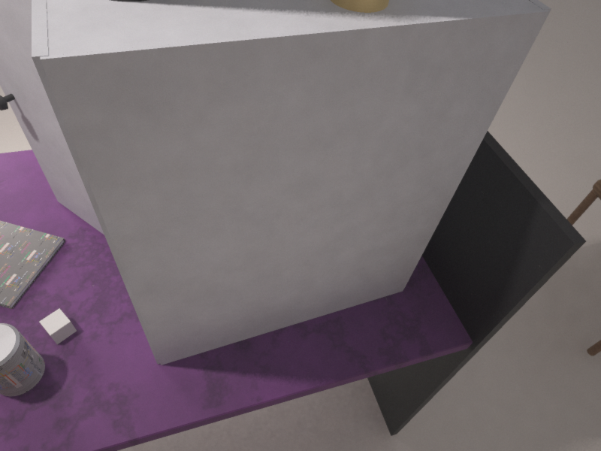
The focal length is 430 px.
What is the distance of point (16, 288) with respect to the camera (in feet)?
2.583

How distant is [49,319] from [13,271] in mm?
157

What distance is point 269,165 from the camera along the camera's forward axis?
18.47 inches

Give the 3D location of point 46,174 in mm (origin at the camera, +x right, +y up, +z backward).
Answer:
(-510, 102, -866)

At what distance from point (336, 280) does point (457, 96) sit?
0.360 m

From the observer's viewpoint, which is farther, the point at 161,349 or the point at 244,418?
the point at 244,418

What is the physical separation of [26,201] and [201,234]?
2.078ft

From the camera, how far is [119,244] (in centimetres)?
47.7

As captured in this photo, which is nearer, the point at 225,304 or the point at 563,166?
the point at 225,304

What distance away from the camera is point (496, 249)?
0.708 meters

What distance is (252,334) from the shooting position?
0.770 m

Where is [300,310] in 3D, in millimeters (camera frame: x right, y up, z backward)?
(-1, -152, -770)

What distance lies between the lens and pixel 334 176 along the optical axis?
52.3 centimetres

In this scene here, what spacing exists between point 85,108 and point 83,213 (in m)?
0.603

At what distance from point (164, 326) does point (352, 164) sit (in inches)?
14.49

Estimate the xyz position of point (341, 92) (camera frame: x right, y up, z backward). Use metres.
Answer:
(0.041, 0.132, -0.429)

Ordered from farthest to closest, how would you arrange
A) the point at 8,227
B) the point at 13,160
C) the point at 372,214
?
the point at 13,160
the point at 8,227
the point at 372,214

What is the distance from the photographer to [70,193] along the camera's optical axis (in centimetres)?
85.1

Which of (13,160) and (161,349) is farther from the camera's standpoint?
(13,160)

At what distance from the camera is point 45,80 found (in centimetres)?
32.2

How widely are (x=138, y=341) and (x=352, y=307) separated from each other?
0.397 meters

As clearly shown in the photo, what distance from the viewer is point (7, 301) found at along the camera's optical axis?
2.526 feet

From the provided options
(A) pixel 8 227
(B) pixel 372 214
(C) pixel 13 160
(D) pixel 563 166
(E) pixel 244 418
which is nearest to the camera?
(B) pixel 372 214
